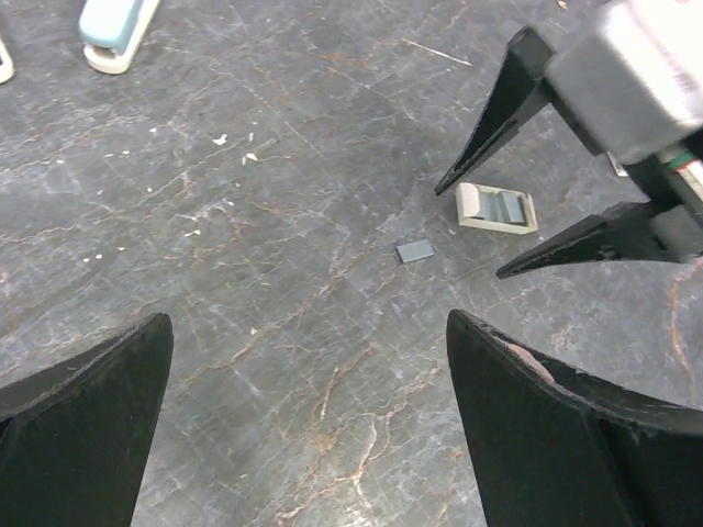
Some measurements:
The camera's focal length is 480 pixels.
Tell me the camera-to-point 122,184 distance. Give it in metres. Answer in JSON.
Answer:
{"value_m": 0.297}
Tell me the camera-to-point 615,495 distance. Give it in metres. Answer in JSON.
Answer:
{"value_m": 0.069}
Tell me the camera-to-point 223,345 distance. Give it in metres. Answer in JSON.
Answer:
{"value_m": 0.278}
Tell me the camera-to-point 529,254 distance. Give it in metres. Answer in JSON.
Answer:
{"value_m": 0.268}
